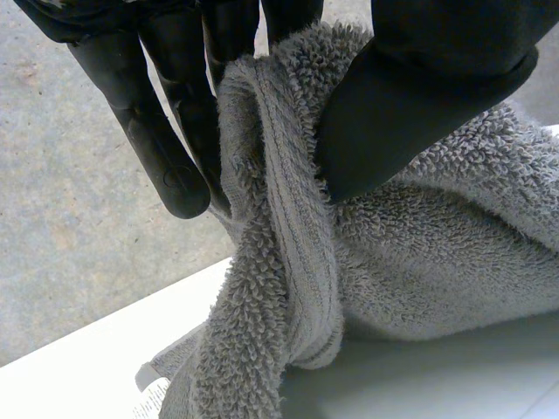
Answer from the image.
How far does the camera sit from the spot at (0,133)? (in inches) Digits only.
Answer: 20.4
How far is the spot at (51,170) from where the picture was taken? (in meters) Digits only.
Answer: 0.546
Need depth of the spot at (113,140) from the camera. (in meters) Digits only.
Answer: 0.578
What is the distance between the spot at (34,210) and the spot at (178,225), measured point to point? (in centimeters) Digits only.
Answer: 22.4
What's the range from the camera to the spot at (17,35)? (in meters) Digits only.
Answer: 0.520
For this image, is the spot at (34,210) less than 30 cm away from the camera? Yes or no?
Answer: no
